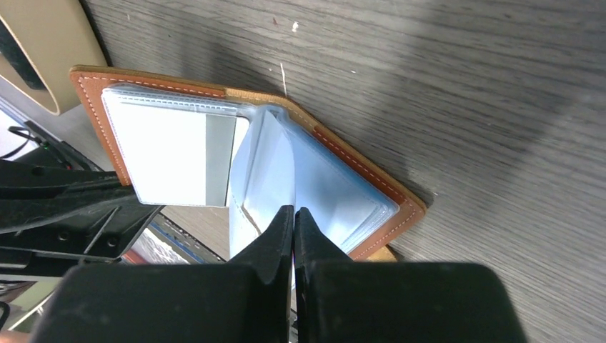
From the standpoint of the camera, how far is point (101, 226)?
0.668 ft

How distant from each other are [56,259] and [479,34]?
0.864 feet

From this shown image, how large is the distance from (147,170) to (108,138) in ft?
0.08

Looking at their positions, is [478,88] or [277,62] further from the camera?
[277,62]

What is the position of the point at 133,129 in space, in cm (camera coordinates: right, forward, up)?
(-7.5, 13.9, 2.1)

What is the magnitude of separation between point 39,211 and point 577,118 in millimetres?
247

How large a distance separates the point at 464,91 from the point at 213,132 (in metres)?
0.10

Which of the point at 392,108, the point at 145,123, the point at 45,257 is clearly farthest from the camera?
the point at 45,257

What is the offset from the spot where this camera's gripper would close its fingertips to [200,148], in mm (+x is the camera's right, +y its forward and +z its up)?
(-45, 1, 31)

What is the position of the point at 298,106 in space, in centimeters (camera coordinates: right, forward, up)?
(0.0, 13.1, 2.9)

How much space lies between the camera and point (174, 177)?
16.9cm

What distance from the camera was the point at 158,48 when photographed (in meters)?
0.17

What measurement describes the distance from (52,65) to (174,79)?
11.0 centimetres

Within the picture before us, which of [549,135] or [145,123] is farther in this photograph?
[145,123]

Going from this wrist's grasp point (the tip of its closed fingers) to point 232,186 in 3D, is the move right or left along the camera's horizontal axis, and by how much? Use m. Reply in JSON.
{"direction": "left", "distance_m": 0.034}

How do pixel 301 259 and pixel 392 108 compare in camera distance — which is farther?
pixel 392 108

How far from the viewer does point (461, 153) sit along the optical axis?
10.1 cm

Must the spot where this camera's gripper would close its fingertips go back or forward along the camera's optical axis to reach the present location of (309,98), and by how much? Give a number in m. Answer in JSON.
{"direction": "back", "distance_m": 0.023}

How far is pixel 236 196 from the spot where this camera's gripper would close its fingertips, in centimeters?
3.9

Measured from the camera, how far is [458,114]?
0.309 feet

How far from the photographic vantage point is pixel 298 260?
8.5 centimetres

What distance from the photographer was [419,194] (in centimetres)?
12.4

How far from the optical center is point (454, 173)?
108 millimetres

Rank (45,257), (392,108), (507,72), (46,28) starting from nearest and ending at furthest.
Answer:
(507,72), (392,108), (46,28), (45,257)

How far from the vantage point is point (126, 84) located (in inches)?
4.98

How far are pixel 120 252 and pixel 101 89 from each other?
0.455ft

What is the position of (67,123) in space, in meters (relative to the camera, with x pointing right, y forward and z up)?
(-0.310, 0.409, 0.070)
